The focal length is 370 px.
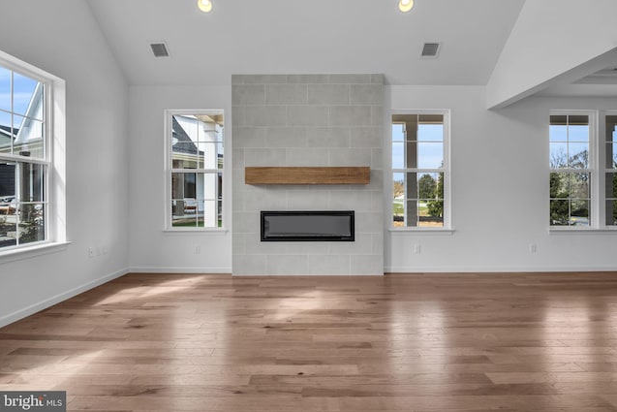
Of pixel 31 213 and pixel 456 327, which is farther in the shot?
pixel 31 213

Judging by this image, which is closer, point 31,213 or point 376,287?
point 31,213

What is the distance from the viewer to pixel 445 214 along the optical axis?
5427mm

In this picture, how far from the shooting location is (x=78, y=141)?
13.6ft

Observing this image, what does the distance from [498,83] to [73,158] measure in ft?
17.6

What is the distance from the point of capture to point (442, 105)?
5353 millimetres

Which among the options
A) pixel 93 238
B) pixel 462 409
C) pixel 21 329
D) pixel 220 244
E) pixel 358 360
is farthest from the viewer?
pixel 220 244

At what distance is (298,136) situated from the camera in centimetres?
512

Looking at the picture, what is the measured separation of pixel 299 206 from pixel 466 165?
2483mm

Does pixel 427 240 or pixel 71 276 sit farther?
pixel 427 240

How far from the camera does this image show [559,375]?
2.23m

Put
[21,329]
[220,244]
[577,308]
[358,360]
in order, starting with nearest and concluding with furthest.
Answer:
[358,360] → [21,329] → [577,308] → [220,244]

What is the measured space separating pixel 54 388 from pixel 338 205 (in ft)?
12.2

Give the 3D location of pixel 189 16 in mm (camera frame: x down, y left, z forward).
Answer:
(-2296, 1448, 4498)

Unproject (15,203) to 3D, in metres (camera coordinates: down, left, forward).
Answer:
(-0.03, 2.70, 3.41)

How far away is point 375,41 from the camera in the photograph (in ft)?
15.7

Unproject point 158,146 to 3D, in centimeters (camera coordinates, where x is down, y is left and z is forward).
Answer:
(-85, 215, 530)

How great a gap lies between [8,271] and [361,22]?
4515 mm

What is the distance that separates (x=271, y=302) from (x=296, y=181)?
1769mm

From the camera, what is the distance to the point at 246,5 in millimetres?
4392

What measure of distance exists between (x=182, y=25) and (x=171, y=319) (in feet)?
11.5

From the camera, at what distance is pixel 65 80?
12.8ft

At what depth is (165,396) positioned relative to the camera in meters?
1.99
